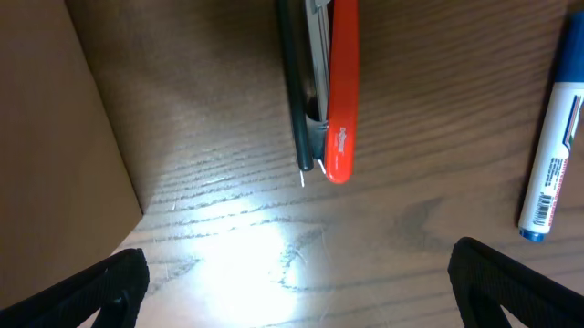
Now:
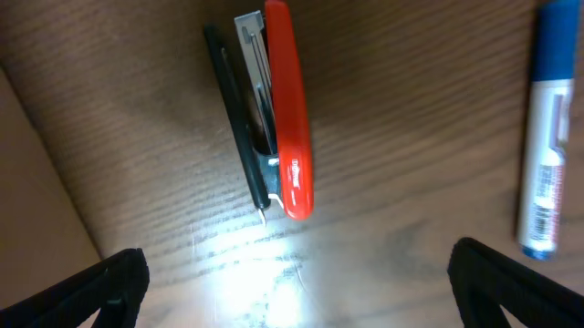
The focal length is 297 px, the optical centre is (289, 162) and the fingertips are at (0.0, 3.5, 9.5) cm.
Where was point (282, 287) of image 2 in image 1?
[305, 248]
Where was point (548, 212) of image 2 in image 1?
[551, 199]
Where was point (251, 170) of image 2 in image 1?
[301, 135]
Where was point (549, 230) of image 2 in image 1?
[548, 215]
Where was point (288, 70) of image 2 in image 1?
[350, 45]
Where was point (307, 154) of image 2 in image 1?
[353, 124]
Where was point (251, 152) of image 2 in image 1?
[303, 117]
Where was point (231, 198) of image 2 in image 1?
[271, 159]
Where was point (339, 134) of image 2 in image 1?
[379, 110]
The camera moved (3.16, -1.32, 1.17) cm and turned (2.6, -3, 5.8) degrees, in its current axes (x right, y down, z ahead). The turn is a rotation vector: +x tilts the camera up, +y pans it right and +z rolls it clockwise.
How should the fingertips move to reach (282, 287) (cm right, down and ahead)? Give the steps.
Same point in image 1: (305, 248)
Lens distortion: small
Without the rotation = (305, 248) rotated by (-2.6, 3, -5.8) degrees = (330, 260)
Parallax in x = 330 - 282 = 48 px
Pixels from centre = 330 - 289 = 41 px
Depth = (focal length × move right - pixels from centre × move ahead) / parallax = (297 × 3.16 - 41 × 1.17) / 48 = (938.52 - 47.97) / 48 = 890.55 / 48 = 18.6 cm
Right of the camera = (x - centre x) × depth / focal length = (282 - 289) × 18.6 / 297 = -0.4 cm
Down from the camera = (y - centre y) × depth / focal length = (287 - 162) × 18.6 / 297 = 7.8 cm
From the fingertips = (right, down, depth) - fingertips = (-0.4, 7.8, 18.6) - (0.0, 3.5, 9.5) = (-0.4, 4.3, 9.1) cm
Is that point where the fingertips would close? no
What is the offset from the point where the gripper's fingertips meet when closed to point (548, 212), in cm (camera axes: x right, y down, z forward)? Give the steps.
Same point in image 1: (551, 199)
Lens distortion: small
Without the rotation = (551, 199) rotated by (-2.6, 3, -5.8) degrees = (585, 186)
Parallax in x = 585 - 548 = 37 px
Pixels from centre = 585 - 289 = 296 px
Depth = (focal length × move right - pixels from centre × move ahead) / parallax = (297 × 3.16 - 296 × 1.17) / 37 = (938.52 - 346.32) / 37 = 592.2 / 37 = 16.0 cm
Right of the camera ≈ 14.2 cm
Down from the camera ≈ 2.7 cm
From the fingertips = (right, down, depth) - fingertips = (14.2, 2.7, 16.0) - (0.0, 3.5, 9.5) = (14.2, -0.8, 6.5) cm
Is that point where the fingertips would close? no
